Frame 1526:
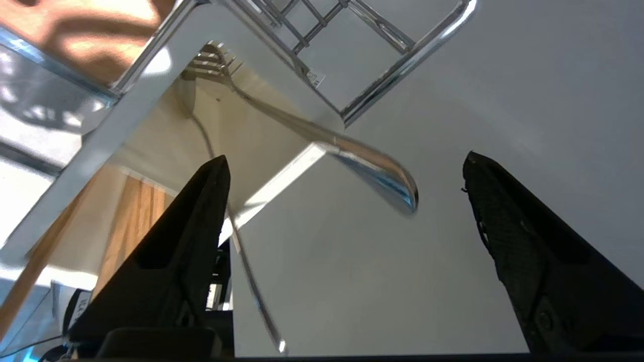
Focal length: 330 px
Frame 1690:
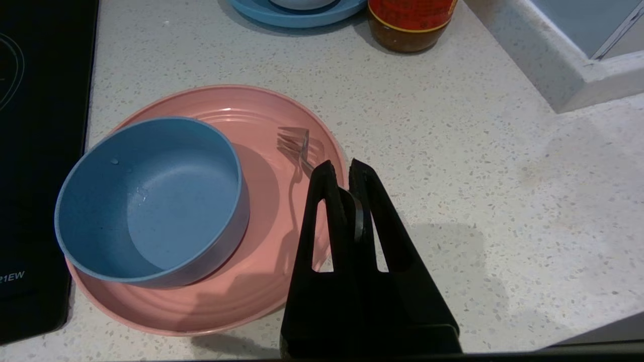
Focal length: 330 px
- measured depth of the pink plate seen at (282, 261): 24.0 cm
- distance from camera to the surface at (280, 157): 27.8 cm
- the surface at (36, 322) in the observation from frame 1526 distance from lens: 105.9 cm
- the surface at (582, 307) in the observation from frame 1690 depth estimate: 22.3 cm
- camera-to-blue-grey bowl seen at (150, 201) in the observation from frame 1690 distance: 25.9 cm
